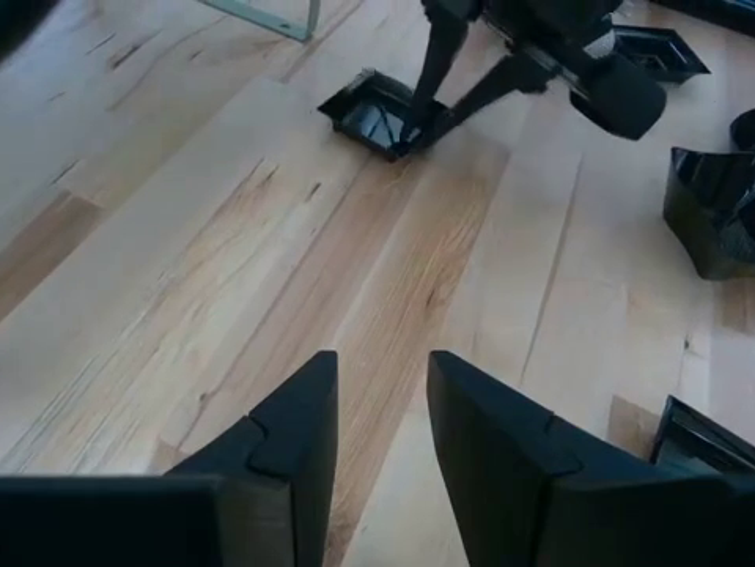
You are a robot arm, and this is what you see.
Q: Which way should I jog the tool to line it up with the glossy black dish at (751, 219), left or right? Reply in plain English.
A: Confirmed: right.
Q: how far do the fingers have to go forward to get to the glossy black dish at (751, 219)
Reply in plain English.
A: Approximately 19.2 cm.
